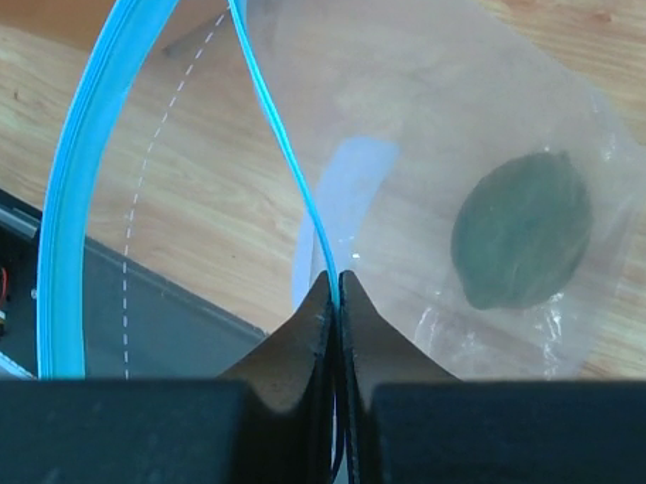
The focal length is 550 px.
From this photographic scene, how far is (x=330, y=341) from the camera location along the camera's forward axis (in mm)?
116

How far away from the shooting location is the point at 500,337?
32.4 centimetres

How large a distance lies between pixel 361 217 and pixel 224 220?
11.3cm

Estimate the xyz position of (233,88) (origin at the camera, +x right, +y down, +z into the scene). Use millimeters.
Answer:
(-67, -116, 410)

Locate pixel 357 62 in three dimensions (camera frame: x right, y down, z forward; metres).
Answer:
(0.023, -0.116, 0.349)

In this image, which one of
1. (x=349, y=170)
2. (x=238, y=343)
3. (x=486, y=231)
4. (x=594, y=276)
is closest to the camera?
(x=594, y=276)

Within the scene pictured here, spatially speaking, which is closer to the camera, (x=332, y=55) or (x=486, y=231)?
(x=486, y=231)

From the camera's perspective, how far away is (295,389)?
0.243 feet

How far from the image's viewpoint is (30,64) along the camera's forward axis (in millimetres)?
511

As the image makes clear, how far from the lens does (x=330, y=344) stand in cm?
11.6

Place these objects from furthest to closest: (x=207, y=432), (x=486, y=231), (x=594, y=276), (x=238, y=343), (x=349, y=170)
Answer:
(x=238, y=343) > (x=349, y=170) > (x=486, y=231) > (x=594, y=276) > (x=207, y=432)

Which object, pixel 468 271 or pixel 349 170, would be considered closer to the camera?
pixel 468 271

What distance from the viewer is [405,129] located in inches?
13.44

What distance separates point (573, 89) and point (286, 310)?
0.756 feet

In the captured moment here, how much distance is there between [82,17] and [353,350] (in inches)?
13.08

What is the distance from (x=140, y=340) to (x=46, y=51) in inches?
11.19

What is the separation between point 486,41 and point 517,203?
0.101 meters

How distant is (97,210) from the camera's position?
1.535ft

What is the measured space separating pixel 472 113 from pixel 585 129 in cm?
6.5

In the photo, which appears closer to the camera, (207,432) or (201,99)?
(207,432)

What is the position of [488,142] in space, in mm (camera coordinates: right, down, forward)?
(99, -60, 323)

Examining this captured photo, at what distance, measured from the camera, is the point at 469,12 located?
1.090ft

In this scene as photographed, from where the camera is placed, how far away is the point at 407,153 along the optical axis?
343 millimetres
